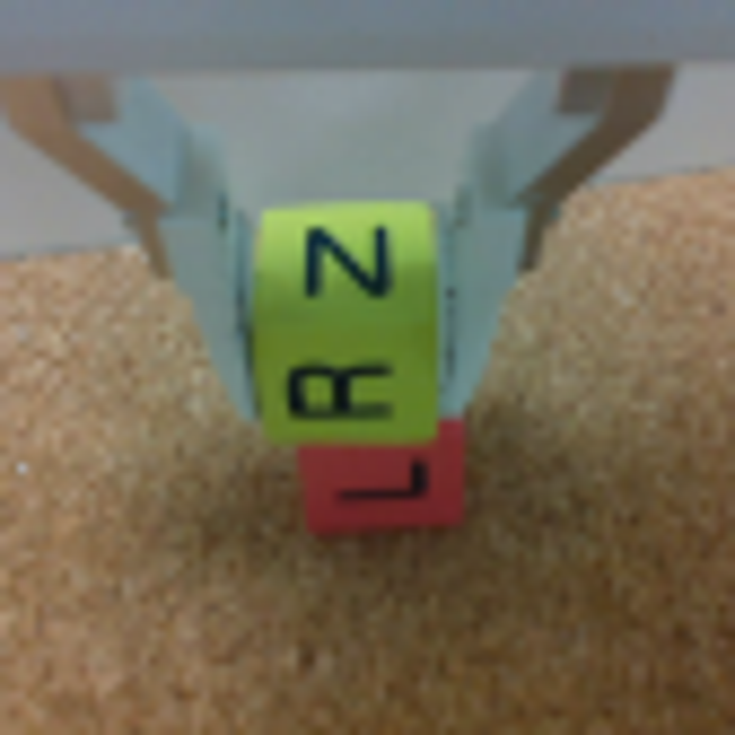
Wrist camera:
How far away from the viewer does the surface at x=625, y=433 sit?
228 millimeters
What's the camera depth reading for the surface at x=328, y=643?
191 millimeters
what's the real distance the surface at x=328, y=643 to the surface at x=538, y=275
128 millimeters
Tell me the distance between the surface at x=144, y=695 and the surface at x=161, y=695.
3 millimeters
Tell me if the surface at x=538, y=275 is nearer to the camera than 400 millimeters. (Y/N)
Y
